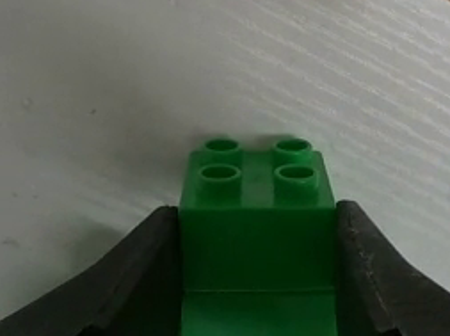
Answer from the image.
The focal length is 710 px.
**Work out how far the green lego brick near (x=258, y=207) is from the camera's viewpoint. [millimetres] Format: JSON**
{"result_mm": 139}

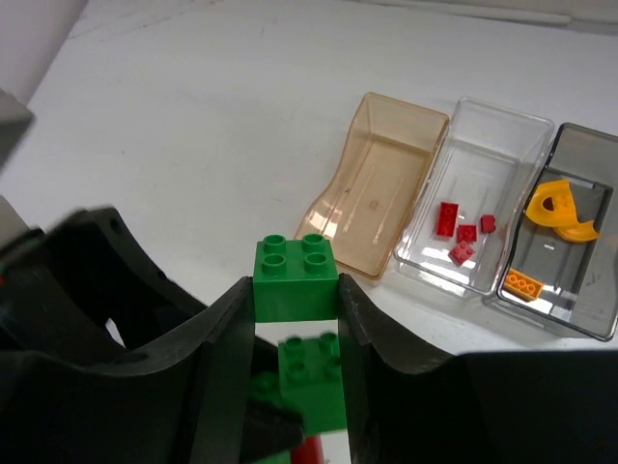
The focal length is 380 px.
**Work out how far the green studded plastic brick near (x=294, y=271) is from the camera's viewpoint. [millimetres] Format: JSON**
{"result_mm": 143}

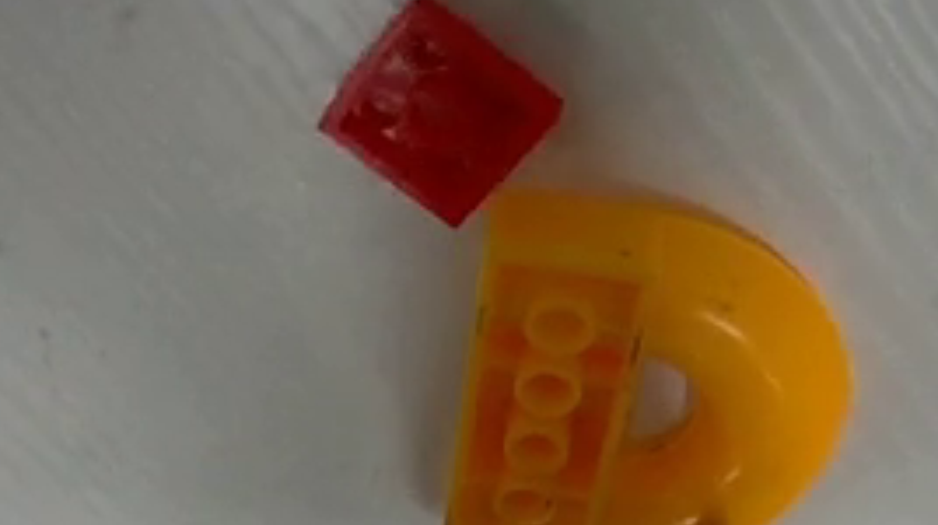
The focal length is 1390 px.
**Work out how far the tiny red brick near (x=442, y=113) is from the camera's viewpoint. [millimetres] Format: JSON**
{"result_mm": 127}

